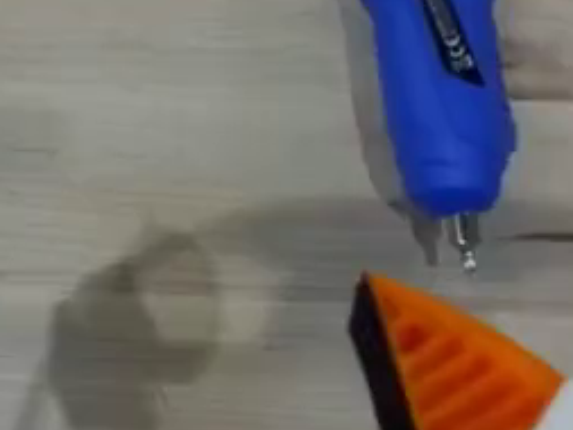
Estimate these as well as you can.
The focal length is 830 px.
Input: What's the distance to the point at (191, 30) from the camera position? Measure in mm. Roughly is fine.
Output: I'd say 367 mm.
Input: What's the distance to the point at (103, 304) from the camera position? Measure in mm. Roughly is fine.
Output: I'd say 353 mm.
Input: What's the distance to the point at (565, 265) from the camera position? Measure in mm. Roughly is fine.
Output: I'd say 378 mm.
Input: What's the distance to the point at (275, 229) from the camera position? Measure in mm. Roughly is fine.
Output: I'd say 364 mm.
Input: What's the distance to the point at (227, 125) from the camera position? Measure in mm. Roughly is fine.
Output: I'd say 365 mm.
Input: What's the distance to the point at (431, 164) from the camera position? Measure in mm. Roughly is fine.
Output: I'd say 334 mm.
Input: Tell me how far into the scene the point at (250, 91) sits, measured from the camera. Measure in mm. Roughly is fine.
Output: It's roughly 368 mm from the lens.
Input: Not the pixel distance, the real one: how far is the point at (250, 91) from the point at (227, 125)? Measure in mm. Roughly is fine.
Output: That's roughly 18 mm.
